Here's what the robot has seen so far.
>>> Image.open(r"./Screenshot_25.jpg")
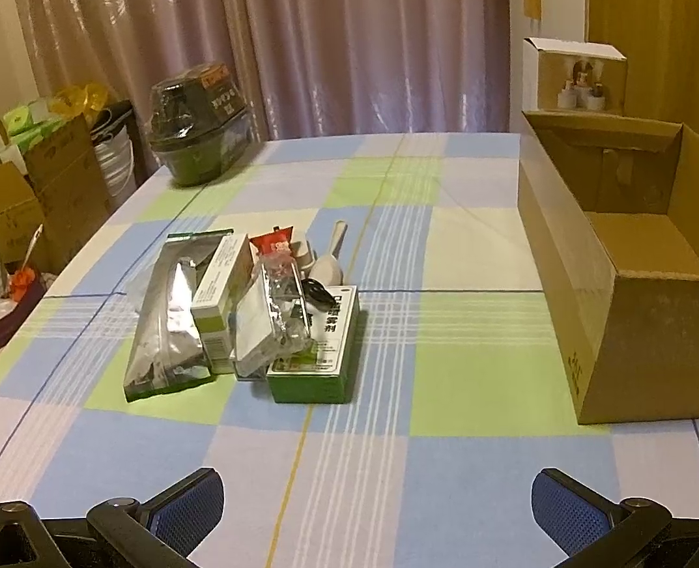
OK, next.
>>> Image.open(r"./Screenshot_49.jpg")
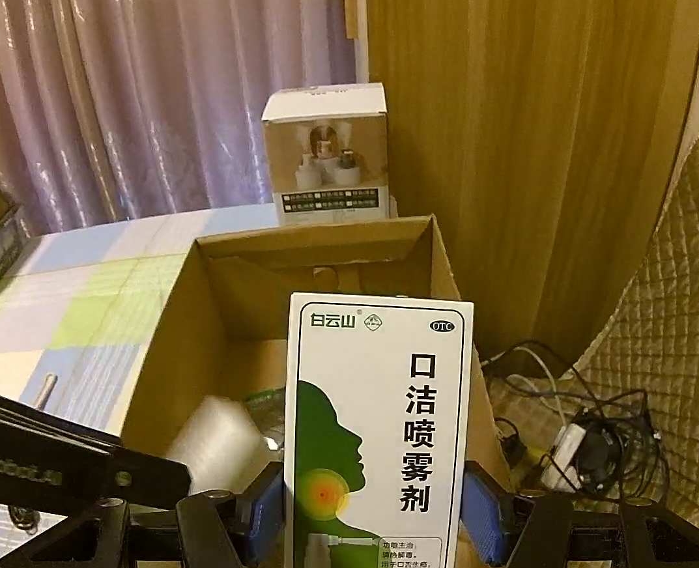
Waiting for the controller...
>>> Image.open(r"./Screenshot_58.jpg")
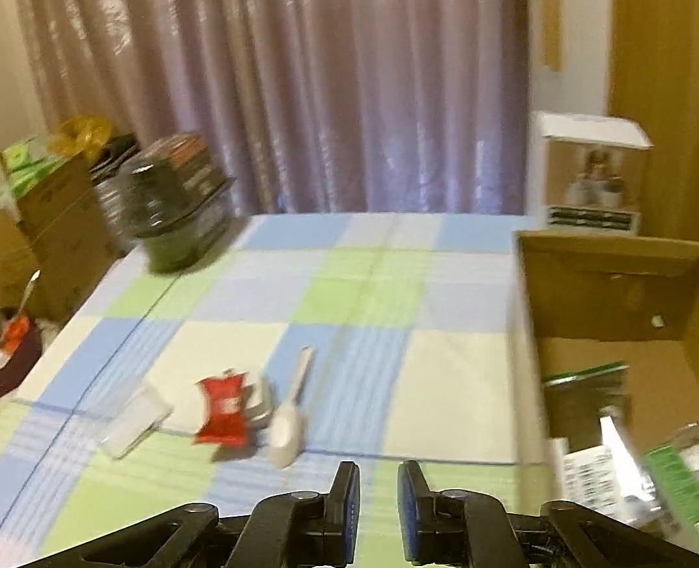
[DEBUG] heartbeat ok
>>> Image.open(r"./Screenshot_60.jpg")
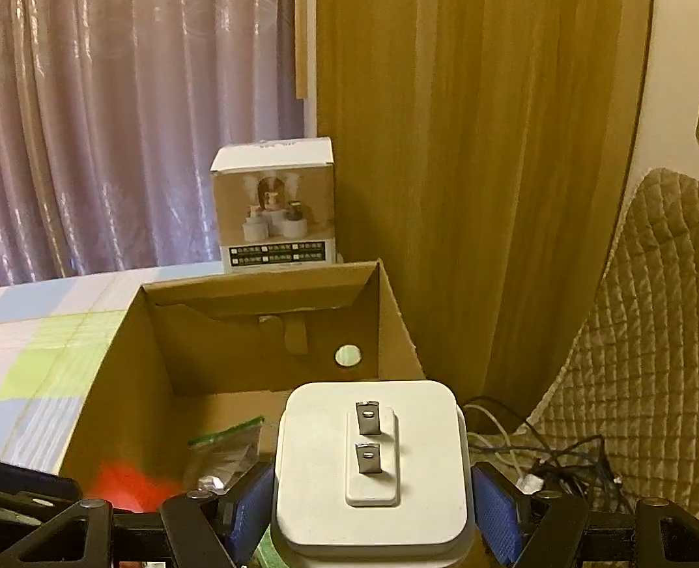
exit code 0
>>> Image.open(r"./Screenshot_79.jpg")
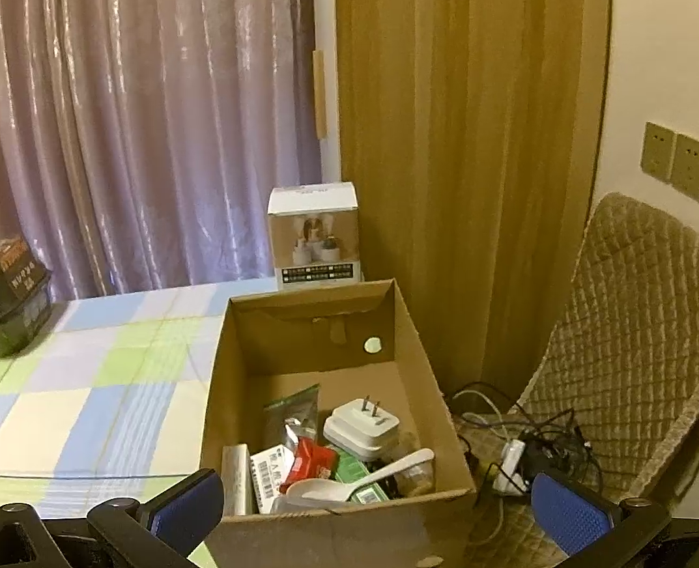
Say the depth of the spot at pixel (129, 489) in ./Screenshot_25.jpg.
0.31 meters

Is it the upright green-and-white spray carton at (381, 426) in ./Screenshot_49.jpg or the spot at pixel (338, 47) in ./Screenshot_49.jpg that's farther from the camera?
the spot at pixel (338, 47) in ./Screenshot_49.jpg

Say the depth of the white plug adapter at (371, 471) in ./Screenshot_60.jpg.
0.12 meters

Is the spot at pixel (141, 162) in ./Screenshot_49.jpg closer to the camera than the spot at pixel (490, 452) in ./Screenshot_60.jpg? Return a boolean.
false

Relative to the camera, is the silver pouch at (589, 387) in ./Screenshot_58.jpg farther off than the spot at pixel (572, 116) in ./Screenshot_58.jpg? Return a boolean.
false

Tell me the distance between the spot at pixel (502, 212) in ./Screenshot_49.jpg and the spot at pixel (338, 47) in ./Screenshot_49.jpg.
0.87 meters

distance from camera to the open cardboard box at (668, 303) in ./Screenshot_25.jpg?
0.24 meters

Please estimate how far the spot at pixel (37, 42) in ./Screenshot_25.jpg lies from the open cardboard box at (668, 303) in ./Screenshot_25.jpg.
2.22 meters

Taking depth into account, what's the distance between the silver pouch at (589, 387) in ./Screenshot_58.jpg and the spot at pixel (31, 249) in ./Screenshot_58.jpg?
1.28 meters

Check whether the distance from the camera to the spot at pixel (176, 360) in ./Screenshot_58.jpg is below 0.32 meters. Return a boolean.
false

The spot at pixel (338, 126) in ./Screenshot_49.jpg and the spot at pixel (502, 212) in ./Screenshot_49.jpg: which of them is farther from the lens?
the spot at pixel (502, 212) in ./Screenshot_49.jpg

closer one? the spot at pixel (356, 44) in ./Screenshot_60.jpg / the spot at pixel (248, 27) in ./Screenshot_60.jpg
the spot at pixel (356, 44) in ./Screenshot_60.jpg

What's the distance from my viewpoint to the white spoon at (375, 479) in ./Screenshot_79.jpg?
0.42 meters

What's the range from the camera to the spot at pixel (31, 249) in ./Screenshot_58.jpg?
1.09 meters

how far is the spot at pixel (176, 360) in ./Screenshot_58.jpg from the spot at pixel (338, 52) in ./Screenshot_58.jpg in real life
1.22 meters

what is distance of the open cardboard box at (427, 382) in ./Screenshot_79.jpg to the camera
0.46 meters

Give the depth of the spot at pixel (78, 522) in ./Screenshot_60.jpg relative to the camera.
0.07 meters

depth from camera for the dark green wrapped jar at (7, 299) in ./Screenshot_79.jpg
0.70 meters

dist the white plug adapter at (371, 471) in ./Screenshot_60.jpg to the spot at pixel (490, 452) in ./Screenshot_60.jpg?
0.74 meters

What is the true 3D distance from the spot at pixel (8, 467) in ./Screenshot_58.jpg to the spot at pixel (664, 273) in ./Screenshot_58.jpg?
0.73 meters

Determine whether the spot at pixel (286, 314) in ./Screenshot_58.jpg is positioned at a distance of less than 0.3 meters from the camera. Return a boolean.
false

